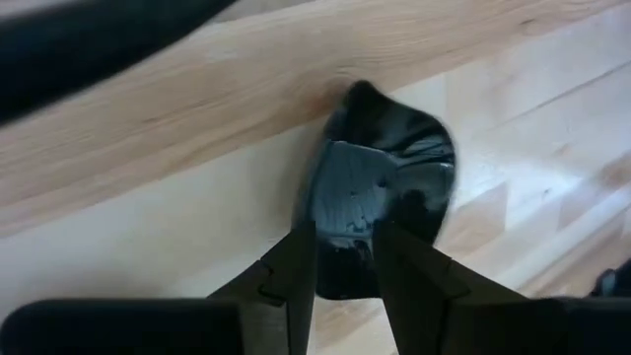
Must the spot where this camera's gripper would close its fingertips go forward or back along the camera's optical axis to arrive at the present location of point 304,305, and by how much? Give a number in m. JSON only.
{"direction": "back", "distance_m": 0.033}

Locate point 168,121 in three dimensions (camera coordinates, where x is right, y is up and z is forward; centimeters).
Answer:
(-5.2, 2.1, 11.1)

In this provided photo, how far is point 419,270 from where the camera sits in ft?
0.228

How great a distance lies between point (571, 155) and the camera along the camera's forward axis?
0.248 m

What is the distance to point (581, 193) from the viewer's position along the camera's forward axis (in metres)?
0.279

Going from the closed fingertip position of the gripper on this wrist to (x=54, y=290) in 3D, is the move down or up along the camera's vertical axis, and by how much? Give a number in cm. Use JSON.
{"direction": "down", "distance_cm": 2.0}

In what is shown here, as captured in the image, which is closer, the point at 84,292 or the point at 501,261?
the point at 84,292

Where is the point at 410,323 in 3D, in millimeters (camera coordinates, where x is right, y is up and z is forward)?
(22, -34, 75)

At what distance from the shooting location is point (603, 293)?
377mm

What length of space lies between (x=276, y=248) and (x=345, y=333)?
5.52 inches

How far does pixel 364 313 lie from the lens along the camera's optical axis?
196 millimetres

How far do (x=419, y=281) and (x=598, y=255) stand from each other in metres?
0.410

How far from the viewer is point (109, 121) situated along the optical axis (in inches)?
4.07

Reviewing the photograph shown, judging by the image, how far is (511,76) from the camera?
185 millimetres

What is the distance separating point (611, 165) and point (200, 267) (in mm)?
357

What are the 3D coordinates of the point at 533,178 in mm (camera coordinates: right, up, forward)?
(160, 1, 234)

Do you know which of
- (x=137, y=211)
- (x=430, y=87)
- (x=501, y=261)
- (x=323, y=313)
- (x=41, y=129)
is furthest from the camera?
(x=501, y=261)

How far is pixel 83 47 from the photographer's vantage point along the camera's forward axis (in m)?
0.094

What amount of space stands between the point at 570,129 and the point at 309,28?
0.732 feet

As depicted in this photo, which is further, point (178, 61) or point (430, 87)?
point (430, 87)

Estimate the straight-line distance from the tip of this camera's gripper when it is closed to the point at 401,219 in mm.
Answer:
46

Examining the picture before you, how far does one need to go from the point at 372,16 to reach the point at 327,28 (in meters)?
0.022

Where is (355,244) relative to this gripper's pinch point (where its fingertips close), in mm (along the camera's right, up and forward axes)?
(6, -9, 30)

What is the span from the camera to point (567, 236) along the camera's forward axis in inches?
11.63

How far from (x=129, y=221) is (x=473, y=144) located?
18.1 cm

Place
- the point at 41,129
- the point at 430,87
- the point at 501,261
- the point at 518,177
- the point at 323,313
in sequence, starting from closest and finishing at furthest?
1. the point at 41,129
2. the point at 430,87
3. the point at 323,313
4. the point at 518,177
5. the point at 501,261
